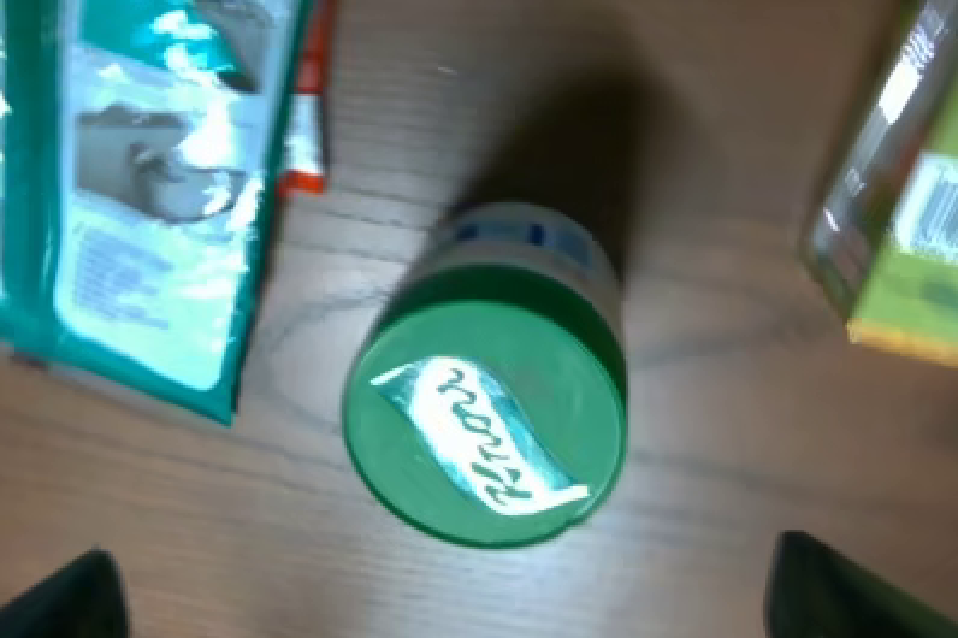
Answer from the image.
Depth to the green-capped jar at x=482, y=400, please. roughly 16.7 centimeters
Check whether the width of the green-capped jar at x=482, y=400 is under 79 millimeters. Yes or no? yes
